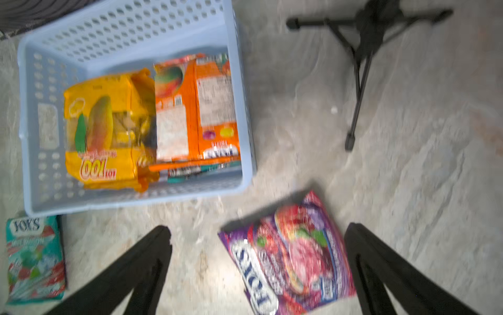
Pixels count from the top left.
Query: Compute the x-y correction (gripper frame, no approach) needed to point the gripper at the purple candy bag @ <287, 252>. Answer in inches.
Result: right: 1.6 inches, down: 4.5 inches
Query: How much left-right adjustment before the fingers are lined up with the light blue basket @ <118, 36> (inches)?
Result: left: 8.8 inches
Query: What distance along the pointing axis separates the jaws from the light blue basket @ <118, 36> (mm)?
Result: 271 millimetres
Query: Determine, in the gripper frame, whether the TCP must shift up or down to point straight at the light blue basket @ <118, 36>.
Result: up
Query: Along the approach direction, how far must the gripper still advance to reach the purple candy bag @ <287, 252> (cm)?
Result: 8.9 centimetres
